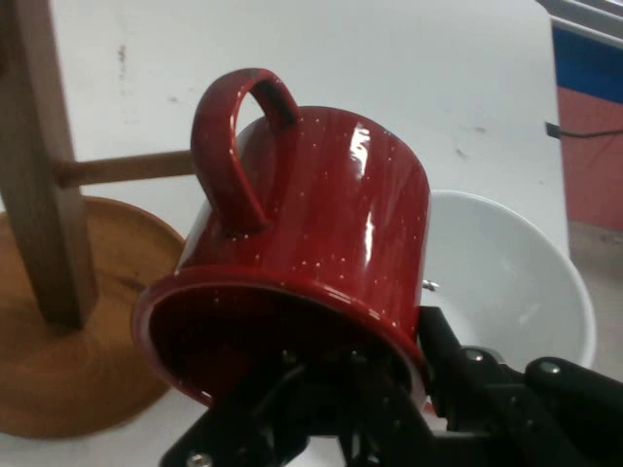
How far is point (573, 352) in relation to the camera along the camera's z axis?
1.128 ft

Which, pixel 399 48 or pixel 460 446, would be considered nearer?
pixel 460 446

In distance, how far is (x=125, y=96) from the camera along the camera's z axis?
1.487 feet

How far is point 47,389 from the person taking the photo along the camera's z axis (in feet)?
1.02

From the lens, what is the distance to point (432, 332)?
0.15 metres

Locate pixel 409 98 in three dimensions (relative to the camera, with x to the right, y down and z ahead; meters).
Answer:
(0.087, -0.120, 0.527)

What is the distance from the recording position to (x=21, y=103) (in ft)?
0.61

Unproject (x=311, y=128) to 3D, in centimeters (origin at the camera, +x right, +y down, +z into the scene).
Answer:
(0.0, -3.0, 16.9)

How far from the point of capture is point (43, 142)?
0.20 meters

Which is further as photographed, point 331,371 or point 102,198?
point 102,198

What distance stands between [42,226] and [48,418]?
0.12 meters

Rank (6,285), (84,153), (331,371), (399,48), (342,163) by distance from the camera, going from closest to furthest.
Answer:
(331,371) < (342,163) < (6,285) < (84,153) < (399,48)

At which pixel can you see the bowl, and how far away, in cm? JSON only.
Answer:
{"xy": [505, 282], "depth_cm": 39.8}

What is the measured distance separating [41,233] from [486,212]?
264 millimetres

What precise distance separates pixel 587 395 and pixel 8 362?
0.949 feet

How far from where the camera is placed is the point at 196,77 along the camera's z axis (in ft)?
1.58

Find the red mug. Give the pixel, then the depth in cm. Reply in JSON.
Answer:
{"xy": [321, 253], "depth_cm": 13.9}

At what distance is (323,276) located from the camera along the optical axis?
0.13 m

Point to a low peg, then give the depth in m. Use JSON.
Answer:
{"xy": [127, 168], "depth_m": 0.219}
